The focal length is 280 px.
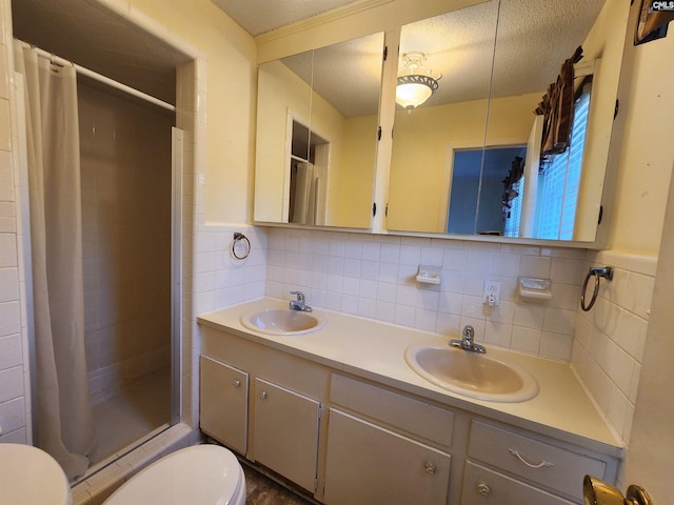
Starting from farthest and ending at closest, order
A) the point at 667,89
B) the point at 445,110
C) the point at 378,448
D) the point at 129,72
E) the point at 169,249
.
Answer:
the point at 169,249 > the point at 129,72 > the point at 445,110 > the point at 378,448 > the point at 667,89

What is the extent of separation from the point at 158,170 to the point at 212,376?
5.43 ft

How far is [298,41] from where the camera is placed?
61.9 inches

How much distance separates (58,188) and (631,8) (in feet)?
7.16

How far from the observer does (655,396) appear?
396 mm

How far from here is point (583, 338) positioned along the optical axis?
3.48 feet

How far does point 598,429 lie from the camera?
2.59 feet

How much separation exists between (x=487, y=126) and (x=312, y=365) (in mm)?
1276

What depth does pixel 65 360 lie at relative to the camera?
4.14 ft

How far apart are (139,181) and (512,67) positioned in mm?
2433

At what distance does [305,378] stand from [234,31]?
1870 mm

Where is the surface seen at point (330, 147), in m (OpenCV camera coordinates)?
(-0.04, -0.59, 1.55)

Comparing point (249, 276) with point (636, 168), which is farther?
point (249, 276)

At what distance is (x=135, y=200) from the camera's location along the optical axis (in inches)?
82.1

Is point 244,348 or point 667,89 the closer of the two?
point 667,89

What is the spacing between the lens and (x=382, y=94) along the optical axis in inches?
54.3

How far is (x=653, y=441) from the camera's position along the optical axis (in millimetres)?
394

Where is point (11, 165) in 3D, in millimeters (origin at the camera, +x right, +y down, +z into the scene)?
(-1069, -285, 903)

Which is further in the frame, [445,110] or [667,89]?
[445,110]

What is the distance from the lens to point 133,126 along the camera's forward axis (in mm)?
2020

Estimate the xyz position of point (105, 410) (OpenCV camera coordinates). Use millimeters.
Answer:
(-1489, 1021, 1773)

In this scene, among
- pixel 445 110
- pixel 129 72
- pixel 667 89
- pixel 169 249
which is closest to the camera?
pixel 667 89

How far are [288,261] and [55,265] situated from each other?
1.11 m
